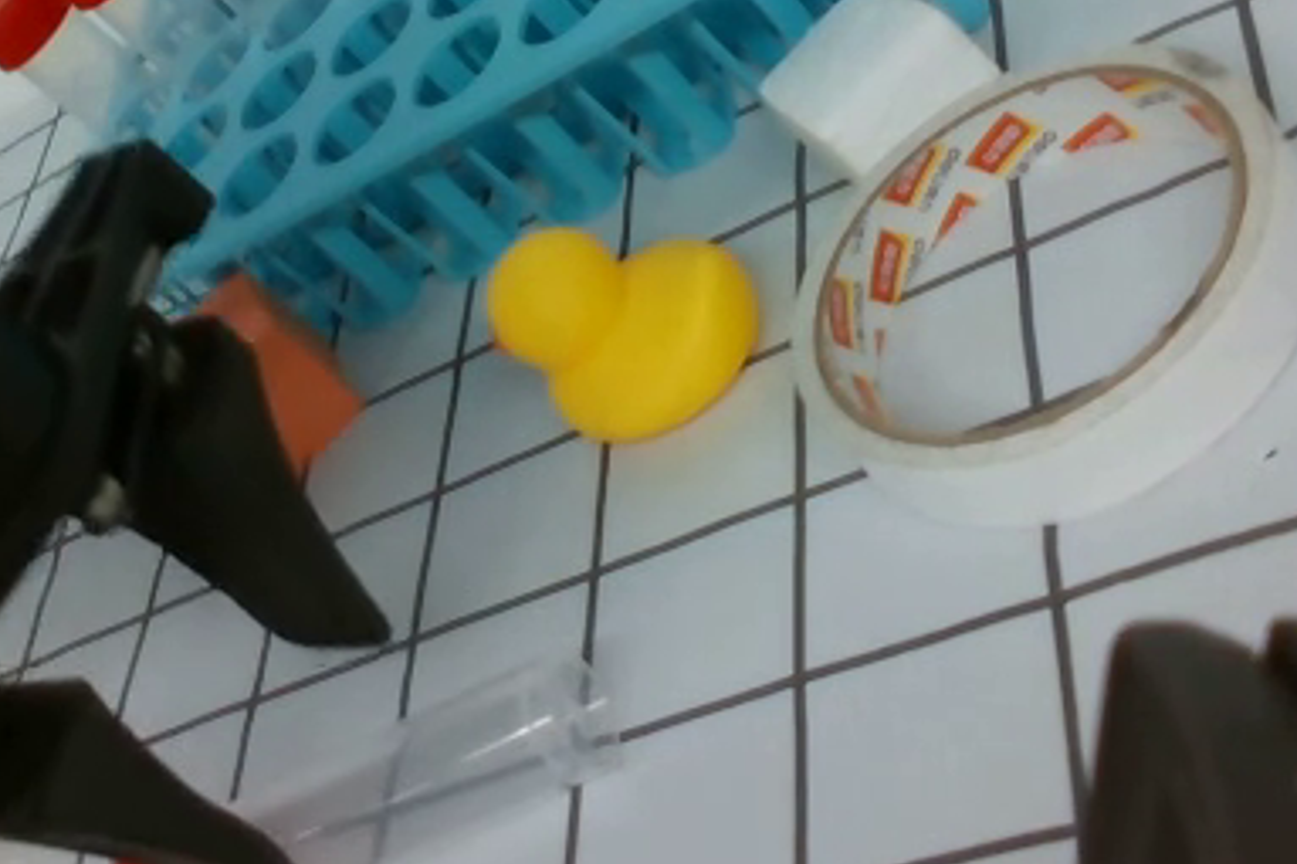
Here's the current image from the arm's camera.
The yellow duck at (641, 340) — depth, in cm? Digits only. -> 40.6
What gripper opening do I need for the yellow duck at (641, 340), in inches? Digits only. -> 1.4
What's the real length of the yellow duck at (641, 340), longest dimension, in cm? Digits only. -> 5.3
